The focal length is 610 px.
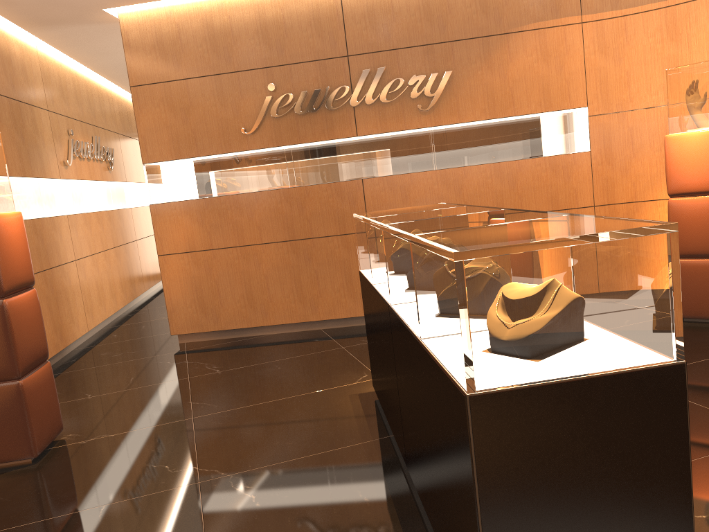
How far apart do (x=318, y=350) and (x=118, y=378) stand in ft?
5.74

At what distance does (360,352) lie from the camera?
5.21 metres

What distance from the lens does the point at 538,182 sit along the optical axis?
579 centimetres

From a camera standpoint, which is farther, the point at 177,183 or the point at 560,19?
the point at 177,183

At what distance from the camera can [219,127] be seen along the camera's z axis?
5.96 metres

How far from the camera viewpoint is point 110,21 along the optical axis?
6191 mm

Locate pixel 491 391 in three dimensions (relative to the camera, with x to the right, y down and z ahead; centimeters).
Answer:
(36, 33, 160)

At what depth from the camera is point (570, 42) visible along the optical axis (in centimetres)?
559

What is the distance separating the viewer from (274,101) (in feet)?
19.3

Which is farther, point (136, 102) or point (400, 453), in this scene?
point (136, 102)

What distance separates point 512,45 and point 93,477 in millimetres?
4852

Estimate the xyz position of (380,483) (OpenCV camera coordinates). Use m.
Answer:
(0.12, 1.04, 2.92)

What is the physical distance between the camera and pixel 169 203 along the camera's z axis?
611 cm

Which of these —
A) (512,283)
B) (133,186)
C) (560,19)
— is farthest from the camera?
(133,186)

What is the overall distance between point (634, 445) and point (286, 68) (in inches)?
196

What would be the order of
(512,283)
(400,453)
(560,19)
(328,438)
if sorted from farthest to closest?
(560,19) → (328,438) → (400,453) → (512,283)

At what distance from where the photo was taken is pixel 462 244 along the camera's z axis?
5.48ft

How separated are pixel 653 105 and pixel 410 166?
7.30 feet

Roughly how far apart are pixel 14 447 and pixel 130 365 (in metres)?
2.09

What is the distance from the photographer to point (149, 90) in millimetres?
5959

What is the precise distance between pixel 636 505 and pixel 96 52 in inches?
297

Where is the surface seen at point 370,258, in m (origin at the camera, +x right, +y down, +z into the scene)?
(0.09, -0.04, 3.38)
